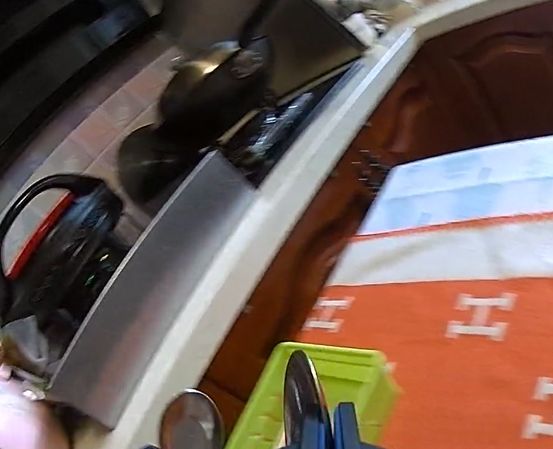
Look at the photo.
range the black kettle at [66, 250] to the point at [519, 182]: 56.6 cm
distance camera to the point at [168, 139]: 74.1 cm
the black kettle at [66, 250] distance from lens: 48.9 cm
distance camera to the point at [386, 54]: 71.0 cm
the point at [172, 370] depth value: 36.5 cm
